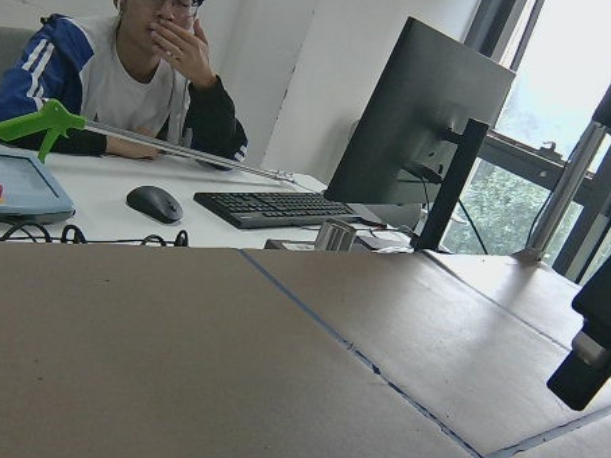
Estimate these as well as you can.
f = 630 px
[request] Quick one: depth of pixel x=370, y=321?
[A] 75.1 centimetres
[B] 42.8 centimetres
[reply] A
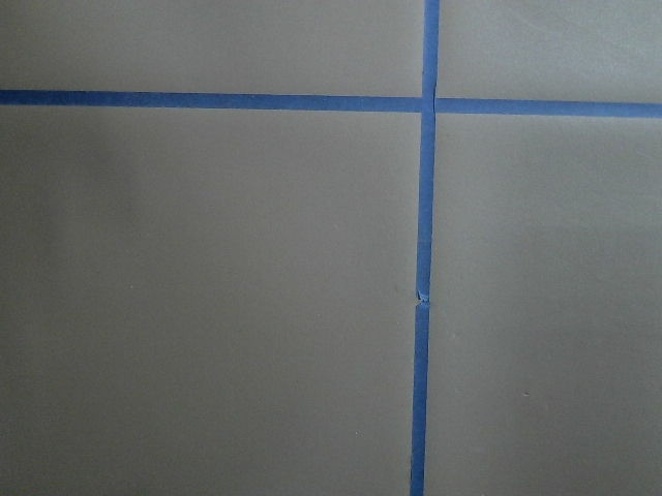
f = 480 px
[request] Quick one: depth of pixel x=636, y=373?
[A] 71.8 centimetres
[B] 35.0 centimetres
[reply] B
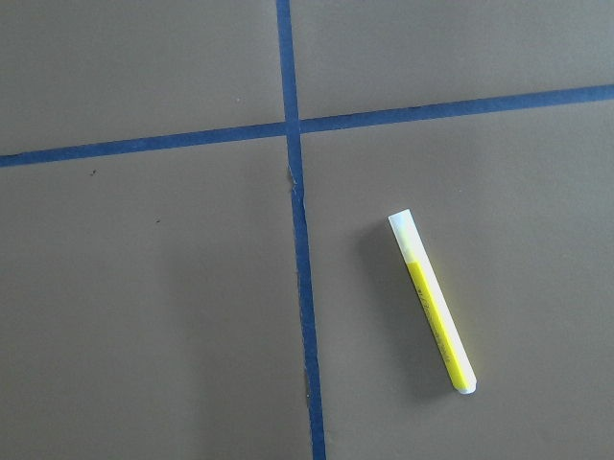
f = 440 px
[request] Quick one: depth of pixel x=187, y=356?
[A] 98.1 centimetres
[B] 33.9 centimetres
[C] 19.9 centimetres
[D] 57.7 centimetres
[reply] B
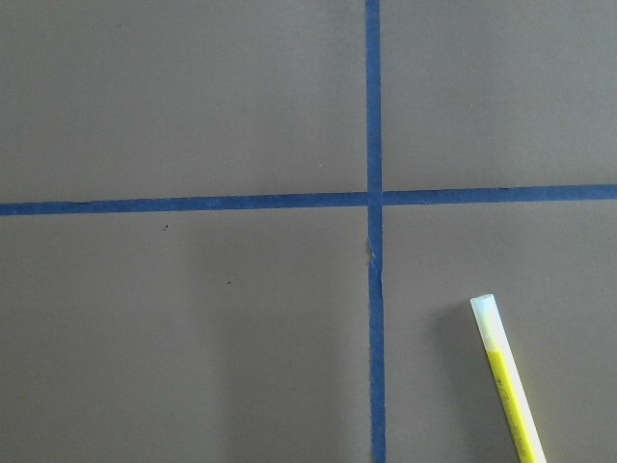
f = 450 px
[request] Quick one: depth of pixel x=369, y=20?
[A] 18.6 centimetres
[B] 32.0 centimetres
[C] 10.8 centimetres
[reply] B
